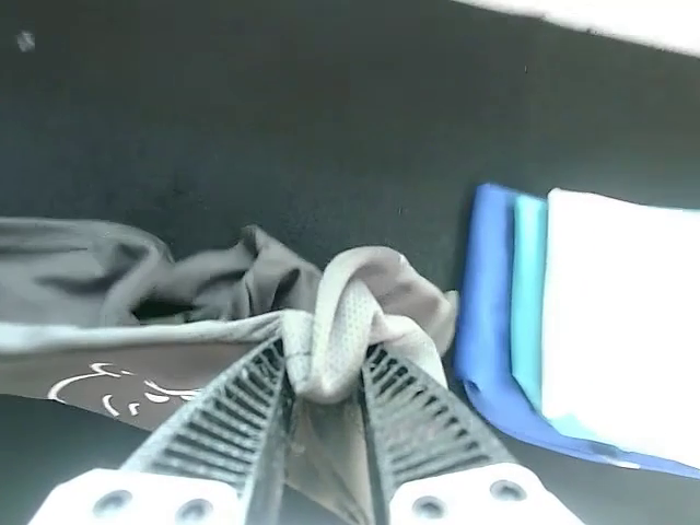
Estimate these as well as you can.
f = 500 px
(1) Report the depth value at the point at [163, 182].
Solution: 33.5 centimeters
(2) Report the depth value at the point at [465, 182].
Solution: 35.0 centimeters
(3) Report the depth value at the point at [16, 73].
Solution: 35.4 centimeters
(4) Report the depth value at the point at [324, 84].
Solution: 36.9 centimeters
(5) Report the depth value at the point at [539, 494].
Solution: 7.5 centimeters
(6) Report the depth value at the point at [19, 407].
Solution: 28.4 centimeters
